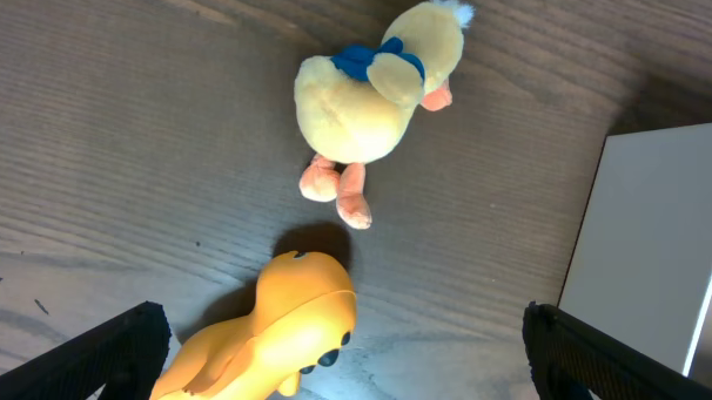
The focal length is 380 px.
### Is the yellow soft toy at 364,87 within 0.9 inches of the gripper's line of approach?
no

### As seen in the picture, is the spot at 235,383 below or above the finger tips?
below

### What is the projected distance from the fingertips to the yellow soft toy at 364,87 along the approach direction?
about 5.5 inches

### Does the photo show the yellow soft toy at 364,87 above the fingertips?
yes

